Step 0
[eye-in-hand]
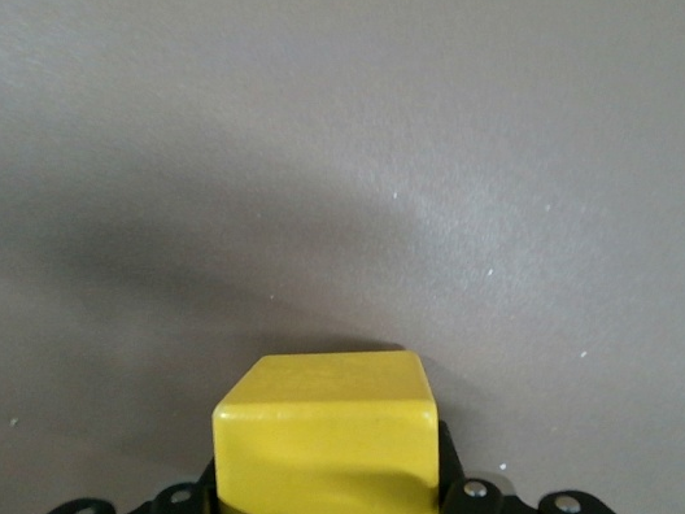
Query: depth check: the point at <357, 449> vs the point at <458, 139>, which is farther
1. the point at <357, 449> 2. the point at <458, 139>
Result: 2.
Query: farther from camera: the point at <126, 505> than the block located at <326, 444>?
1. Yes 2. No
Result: 1.
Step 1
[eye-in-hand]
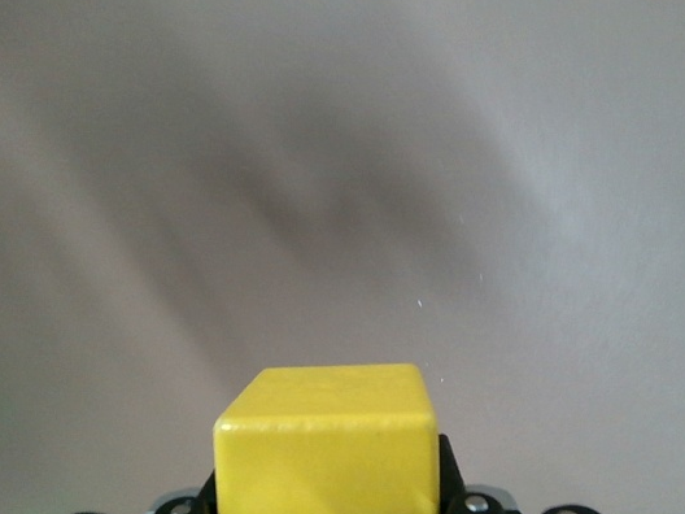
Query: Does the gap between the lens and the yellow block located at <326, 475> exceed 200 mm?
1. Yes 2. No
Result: 2.
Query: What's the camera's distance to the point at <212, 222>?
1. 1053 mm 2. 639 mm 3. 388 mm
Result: 3.
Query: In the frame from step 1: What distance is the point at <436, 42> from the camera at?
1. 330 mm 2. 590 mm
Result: 1.
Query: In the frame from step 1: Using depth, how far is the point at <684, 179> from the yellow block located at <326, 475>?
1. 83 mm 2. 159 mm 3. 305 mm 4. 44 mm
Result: 3.
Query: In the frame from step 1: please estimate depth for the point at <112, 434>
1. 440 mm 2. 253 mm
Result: 1.
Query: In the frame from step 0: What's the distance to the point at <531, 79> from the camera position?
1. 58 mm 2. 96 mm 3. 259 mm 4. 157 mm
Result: 4.
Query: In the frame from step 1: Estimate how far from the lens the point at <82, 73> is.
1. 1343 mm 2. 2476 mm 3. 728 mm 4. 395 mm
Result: 4.
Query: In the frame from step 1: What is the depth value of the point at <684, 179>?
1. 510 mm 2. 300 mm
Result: 2.
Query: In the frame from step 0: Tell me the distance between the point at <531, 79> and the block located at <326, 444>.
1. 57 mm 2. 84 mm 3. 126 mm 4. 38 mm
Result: 3.
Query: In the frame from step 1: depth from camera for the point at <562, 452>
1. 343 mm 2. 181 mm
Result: 1.
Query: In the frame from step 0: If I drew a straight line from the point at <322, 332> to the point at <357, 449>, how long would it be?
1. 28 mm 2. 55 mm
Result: 2.
